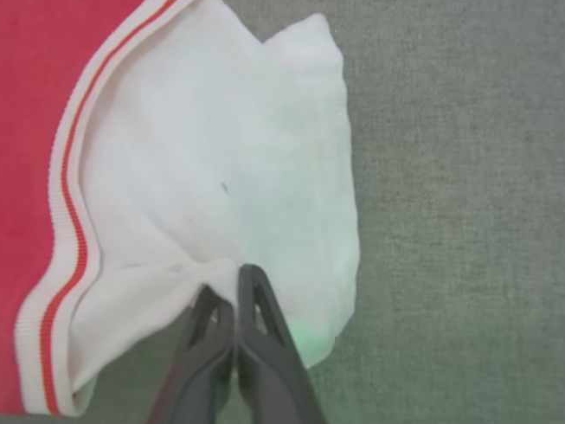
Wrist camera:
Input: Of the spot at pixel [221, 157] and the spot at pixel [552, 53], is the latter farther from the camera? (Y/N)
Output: Y.
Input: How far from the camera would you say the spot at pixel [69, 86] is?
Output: Looks like 5.8 inches.
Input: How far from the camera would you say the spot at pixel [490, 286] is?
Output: Depth: 5.7 inches.
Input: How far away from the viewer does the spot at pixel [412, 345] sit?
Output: Close to 5.6 inches.
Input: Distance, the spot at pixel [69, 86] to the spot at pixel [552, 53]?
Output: ~6.9 inches
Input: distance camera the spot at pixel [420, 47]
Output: Somewhere near 6.4 inches.
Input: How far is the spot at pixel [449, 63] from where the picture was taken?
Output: That's 6.4 inches.
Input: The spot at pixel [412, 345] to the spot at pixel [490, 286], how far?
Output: Estimated: 1.2 inches.
